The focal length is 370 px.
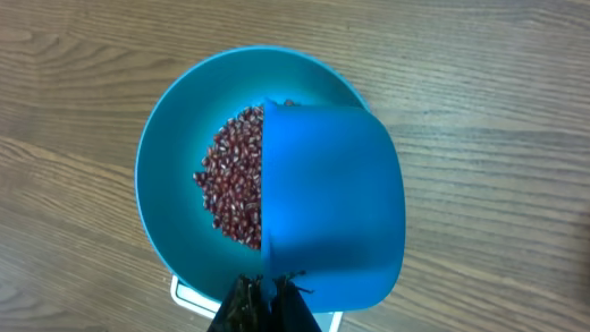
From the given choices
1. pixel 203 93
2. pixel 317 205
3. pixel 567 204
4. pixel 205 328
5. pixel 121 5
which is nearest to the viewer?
pixel 317 205

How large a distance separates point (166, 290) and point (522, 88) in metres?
0.357

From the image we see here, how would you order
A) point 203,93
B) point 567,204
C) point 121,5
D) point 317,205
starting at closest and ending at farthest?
point 317,205 → point 203,93 → point 567,204 → point 121,5

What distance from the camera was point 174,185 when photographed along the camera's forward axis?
0.278m

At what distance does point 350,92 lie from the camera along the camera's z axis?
0.220 m

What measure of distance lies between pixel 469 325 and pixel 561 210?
11.3 centimetres

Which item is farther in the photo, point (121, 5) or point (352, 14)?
point (121, 5)

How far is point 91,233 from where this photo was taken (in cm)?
36.9

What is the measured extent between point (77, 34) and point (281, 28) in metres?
0.226

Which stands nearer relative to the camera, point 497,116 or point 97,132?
point 497,116

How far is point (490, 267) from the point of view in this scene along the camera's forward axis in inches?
11.68

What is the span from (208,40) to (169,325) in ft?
0.914

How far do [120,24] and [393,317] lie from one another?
0.382 metres

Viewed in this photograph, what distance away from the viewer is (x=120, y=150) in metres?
0.364

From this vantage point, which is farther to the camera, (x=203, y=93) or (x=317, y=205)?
(x=203, y=93)

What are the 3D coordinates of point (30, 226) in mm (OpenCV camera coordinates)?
(-291, 66, 384)

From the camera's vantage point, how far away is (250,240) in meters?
0.285

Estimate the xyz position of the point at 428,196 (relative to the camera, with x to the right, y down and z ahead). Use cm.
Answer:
(10.8, 2.5, 30.7)

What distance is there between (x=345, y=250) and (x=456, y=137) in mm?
231

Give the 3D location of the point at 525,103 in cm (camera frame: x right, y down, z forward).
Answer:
(17.9, -4.8, 29.4)

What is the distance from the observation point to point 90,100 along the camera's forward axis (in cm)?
37.3

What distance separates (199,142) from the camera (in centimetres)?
29.2

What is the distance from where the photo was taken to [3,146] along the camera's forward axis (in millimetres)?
394
